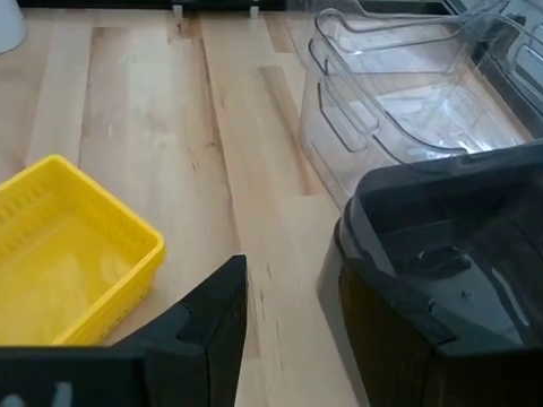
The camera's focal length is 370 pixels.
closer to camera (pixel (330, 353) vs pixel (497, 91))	pixel (330, 353)
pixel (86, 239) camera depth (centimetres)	29
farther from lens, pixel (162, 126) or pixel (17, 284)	pixel (162, 126)
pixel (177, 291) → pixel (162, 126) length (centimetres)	18
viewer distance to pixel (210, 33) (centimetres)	49
